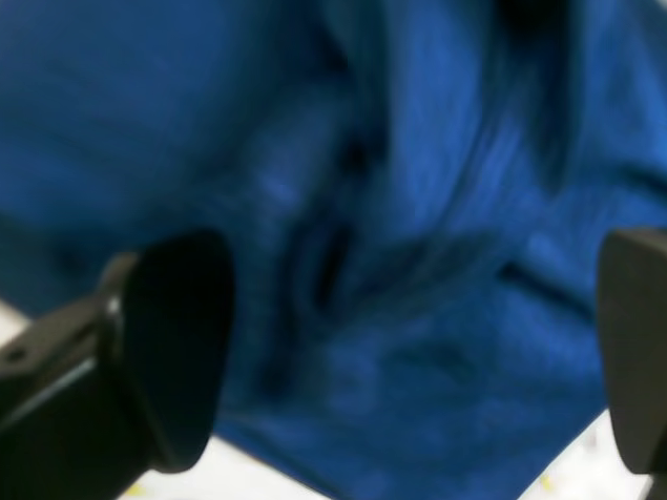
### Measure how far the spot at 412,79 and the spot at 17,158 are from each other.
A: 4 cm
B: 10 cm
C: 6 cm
B

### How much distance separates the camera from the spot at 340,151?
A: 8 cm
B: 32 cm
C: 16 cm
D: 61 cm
C

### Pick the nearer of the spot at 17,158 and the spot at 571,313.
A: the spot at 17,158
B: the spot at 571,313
A

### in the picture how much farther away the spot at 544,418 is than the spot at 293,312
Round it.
3 cm

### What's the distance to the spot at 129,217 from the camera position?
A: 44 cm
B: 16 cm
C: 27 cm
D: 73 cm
B

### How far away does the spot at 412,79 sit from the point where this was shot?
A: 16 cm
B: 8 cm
A

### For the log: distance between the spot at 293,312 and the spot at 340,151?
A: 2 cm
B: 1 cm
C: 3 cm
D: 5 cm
D

